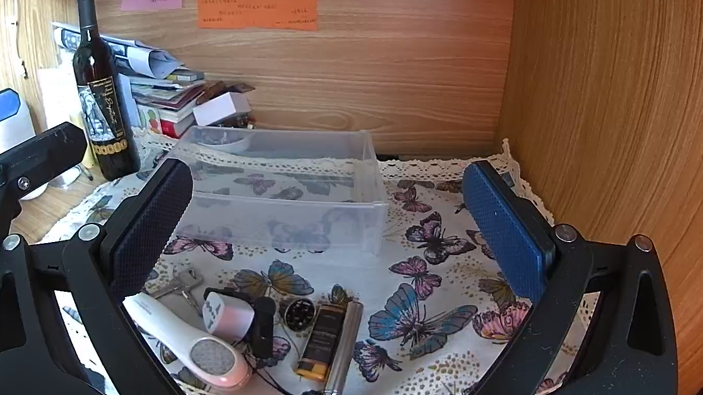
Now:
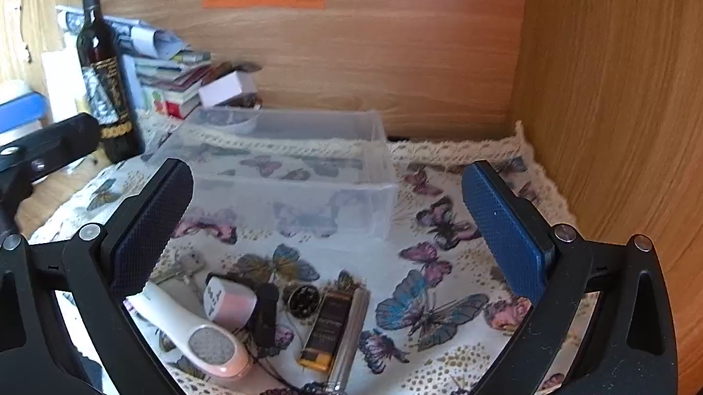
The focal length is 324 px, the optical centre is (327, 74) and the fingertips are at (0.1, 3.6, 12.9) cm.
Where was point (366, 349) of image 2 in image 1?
[360, 359]
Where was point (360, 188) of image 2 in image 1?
[352, 206]
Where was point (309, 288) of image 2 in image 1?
[304, 302]
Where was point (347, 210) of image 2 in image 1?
[340, 227]
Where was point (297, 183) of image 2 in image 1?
[290, 201]
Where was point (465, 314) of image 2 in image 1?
[454, 325]
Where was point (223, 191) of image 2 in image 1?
[218, 209]
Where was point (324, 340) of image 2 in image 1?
[320, 350]
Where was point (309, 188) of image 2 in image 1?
[302, 206]
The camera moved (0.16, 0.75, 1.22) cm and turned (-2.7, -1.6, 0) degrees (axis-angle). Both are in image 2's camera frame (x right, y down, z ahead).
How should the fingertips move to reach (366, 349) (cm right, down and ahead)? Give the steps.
Match in image 1: (360, 359)
Lens distortion: too large to triangulate
Estimated depth: about 18.1 cm
Right of the camera: about 3.0 cm
Down from the camera: about 21.2 cm
From the fingertips = (right, down, depth) - fingertips = (3.0, 21.2, 18.1) - (0.1, 3.6, 12.9) = (2.9, 17.6, 5.2) cm
Between the fingers? no
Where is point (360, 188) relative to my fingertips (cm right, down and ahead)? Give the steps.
Match in image 1: (352, 206)
Lens distortion: small
With the camera's turn undone = (352, 206) rotated by (2.7, 1.6, 0) degrees = (361, 189)
Parallax in x = 361 - 360 = 1 px, too small to triangulate
Estimated depth: about 28.0 cm
Right of the camera: about 3.1 cm
Down from the camera: about 10.4 cm
From the fingertips = (right, down, depth) - fingertips = (3.1, 10.4, 28.0) - (0.1, 3.6, 12.9) = (3.0, 6.8, 15.1) cm
Between the fingers? no
